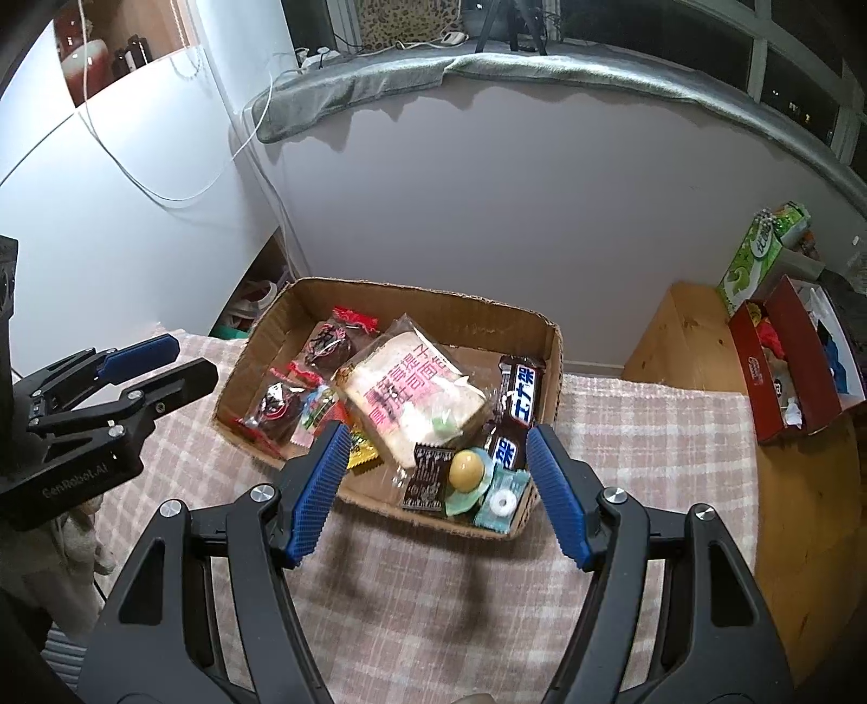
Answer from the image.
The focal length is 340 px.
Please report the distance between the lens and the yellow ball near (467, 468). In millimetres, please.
214
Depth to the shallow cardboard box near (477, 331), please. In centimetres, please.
29.0
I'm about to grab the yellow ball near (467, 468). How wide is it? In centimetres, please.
2.3
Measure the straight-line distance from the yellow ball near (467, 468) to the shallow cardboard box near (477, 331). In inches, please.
4.8
